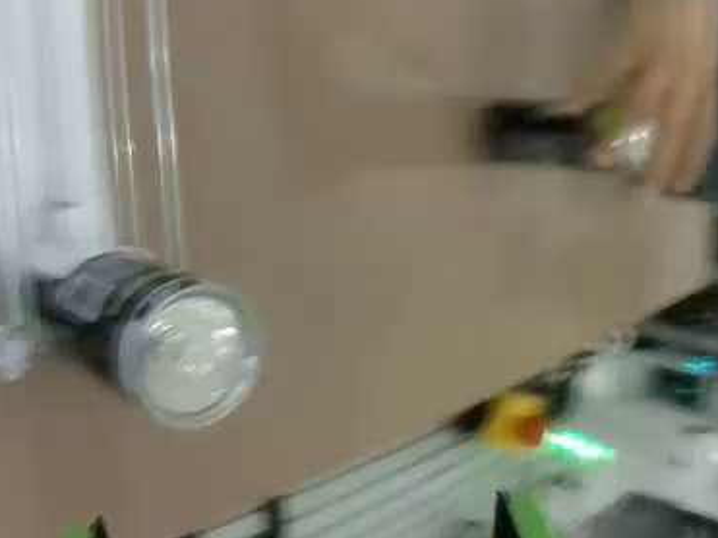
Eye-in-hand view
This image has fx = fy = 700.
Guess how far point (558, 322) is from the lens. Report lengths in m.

0.715 m

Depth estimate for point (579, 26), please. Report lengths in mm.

692 mm

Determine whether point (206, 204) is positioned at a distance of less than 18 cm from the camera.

no

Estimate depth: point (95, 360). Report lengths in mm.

253 mm

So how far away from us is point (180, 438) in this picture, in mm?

419 mm

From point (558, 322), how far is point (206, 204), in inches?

17.2 in

